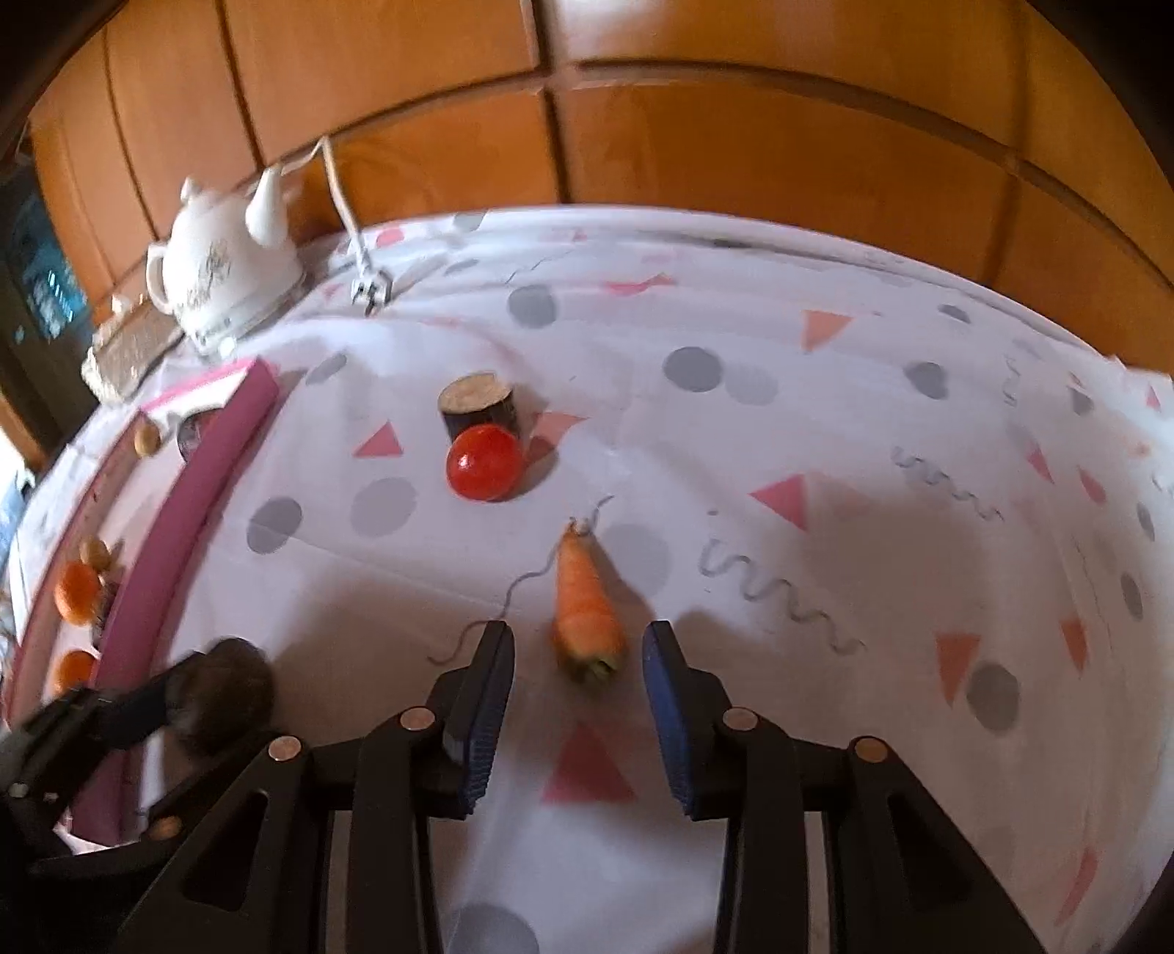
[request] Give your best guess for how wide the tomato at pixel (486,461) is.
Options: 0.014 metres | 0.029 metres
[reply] 0.029 metres
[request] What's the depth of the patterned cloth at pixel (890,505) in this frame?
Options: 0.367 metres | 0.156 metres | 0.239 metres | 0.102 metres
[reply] 0.156 metres
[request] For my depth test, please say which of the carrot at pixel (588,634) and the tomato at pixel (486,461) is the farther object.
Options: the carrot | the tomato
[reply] the tomato
